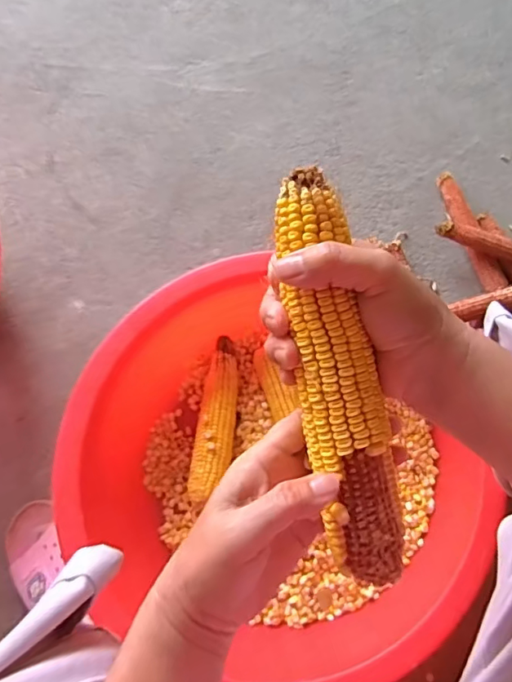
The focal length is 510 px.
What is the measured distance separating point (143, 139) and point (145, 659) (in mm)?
841

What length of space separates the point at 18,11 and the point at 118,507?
947 millimetres

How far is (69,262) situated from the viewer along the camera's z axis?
34.45 inches

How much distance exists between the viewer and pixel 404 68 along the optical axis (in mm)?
895

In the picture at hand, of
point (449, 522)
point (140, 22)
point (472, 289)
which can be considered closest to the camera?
point (449, 522)

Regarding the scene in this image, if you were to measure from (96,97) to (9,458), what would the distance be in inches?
24.76

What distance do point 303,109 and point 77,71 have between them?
418 mm

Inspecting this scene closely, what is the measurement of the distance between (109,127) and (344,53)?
448 mm

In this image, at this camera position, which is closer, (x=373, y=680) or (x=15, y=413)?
(x=373, y=680)

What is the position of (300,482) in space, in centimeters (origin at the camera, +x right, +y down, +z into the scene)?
(2.5, 7.3, 26.4)

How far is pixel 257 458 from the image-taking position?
0.291 metres

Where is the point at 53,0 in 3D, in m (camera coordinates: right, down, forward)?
(-0.376, -0.653, 1.036)

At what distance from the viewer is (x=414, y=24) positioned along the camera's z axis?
0.922 meters

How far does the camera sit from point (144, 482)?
74.7cm

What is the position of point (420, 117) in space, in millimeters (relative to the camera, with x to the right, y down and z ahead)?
(298, -406, 873)

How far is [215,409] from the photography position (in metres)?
0.724

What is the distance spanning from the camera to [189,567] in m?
0.269

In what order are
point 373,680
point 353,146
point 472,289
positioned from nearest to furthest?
point 373,680
point 472,289
point 353,146

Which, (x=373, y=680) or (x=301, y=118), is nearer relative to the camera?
(x=373, y=680)

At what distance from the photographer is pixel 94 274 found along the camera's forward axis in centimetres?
86.6

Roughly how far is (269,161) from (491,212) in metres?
0.393

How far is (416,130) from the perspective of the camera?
0.866 m
